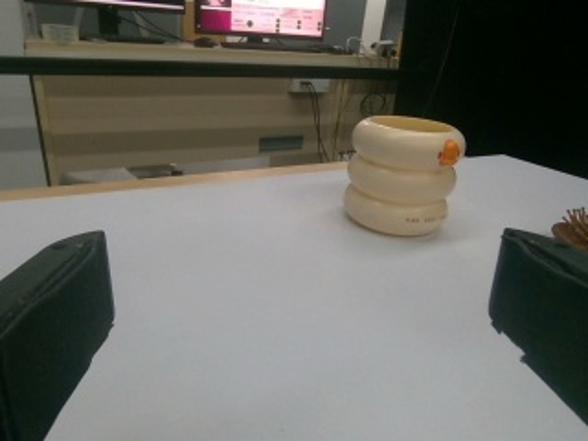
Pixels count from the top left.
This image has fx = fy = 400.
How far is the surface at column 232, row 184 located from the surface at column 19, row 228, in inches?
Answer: Roughly 9.1 in in a straight line.
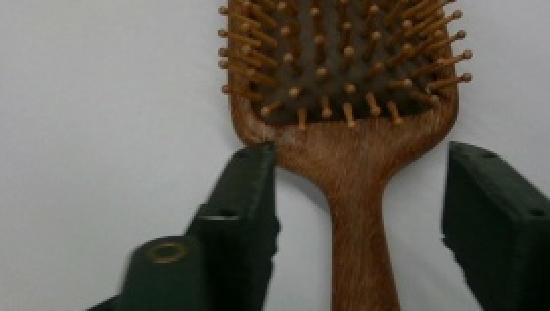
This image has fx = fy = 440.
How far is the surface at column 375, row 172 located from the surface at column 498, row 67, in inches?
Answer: Roughly 2.9 in in a straight line.
